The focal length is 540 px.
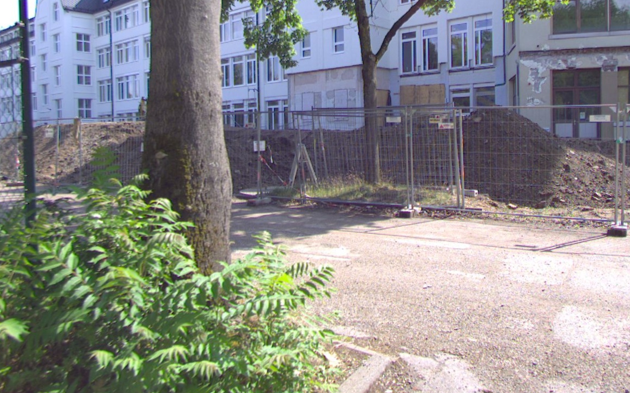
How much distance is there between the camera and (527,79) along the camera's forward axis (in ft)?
85.7

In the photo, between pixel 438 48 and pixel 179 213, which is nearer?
pixel 179 213

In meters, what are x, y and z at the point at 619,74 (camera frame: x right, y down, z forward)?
(14.56, -5.59, 25.27)

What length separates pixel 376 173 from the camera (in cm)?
1397

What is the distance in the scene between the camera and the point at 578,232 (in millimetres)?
8507

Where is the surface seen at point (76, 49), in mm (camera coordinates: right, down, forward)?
(-29506, -17468, 64917)

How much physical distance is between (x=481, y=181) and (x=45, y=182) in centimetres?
1093

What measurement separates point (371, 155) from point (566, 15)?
2599 cm

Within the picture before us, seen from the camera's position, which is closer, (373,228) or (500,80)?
(373,228)

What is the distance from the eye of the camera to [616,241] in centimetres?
773

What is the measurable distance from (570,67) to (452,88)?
53.5 ft

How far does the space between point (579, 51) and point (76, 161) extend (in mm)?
27533

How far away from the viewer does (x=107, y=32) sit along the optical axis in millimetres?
63512

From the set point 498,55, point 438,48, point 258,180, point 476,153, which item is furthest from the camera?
point 438,48

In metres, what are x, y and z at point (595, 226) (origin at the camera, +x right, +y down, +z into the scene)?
(4.62, 0.46, 8.94)

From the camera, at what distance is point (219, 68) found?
5059 centimetres

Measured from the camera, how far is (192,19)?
10.5 feet

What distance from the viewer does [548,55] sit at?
25875 millimetres

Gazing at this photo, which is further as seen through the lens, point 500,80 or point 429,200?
point 500,80

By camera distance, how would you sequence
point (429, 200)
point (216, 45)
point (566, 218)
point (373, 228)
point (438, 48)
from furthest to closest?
point (216, 45), point (438, 48), point (429, 200), point (566, 218), point (373, 228)

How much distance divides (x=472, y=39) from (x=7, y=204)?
33.9 meters

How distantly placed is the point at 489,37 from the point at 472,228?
34921mm

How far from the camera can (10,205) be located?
2926 millimetres
